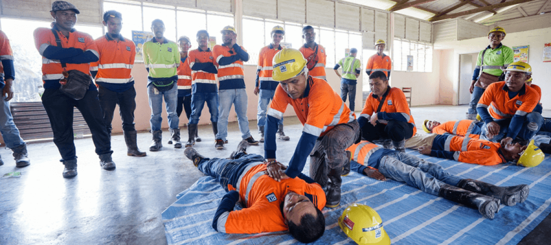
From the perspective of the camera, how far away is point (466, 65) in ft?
41.3

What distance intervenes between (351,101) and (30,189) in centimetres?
631

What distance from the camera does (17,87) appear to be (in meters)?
5.23

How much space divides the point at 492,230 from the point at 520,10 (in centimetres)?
1569

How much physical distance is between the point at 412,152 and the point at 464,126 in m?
0.99

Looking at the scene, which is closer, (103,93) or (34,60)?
(103,93)

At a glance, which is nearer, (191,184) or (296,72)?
(296,72)

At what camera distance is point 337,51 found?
370 inches

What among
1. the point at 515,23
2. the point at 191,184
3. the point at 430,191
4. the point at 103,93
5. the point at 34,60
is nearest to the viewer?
the point at 430,191

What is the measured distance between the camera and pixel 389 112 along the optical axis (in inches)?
128

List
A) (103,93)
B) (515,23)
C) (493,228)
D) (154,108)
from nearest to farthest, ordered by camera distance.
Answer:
(493,228)
(103,93)
(154,108)
(515,23)

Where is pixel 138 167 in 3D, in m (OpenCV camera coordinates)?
(-1.62, 0.53, 3.27)

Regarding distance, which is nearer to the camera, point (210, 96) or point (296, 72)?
point (296, 72)

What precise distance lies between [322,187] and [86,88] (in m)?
2.59

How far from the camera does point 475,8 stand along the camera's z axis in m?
12.6

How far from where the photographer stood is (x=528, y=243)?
5.18 ft

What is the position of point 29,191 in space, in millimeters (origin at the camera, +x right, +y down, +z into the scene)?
(-2245, 628, 2512)

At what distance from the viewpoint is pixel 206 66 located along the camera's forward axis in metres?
4.29

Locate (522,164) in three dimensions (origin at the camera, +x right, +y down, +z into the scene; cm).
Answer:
(266, 46, 297)

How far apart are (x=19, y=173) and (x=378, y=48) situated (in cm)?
694

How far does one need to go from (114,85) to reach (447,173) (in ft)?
12.4

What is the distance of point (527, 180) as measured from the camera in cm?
258

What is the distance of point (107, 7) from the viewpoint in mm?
5746
